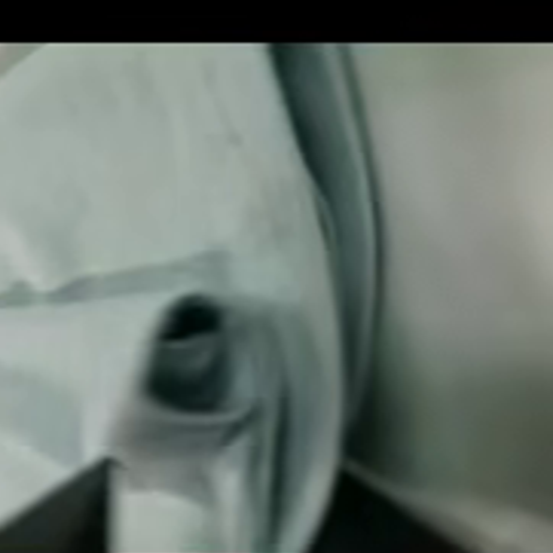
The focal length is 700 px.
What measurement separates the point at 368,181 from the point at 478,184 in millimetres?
30

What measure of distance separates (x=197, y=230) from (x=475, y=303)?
0.082 metres

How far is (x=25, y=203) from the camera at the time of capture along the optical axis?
24.0cm

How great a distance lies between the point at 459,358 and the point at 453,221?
0.103 ft

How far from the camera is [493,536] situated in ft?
0.536

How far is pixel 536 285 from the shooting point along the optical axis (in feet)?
0.423

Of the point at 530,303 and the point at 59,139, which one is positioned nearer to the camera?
the point at 530,303

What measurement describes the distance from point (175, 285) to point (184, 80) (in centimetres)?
5.8

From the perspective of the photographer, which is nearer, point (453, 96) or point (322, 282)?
point (453, 96)

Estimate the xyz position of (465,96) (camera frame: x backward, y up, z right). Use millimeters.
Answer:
(-123, 30, 31)

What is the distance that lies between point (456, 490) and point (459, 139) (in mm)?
84

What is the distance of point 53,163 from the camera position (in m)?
0.223

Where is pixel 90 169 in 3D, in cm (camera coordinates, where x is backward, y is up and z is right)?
(-21.4, 3.3, -5.7)

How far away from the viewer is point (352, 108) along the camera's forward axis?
0.148 metres

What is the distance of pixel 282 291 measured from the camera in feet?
0.589

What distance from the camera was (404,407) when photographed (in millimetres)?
167

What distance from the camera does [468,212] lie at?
136 mm

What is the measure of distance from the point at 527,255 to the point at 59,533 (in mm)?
103

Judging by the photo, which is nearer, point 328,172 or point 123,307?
point 328,172

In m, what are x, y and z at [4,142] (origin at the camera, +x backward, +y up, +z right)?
(-0.236, 0.046, -0.093)

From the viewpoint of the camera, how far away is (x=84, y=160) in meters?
0.213
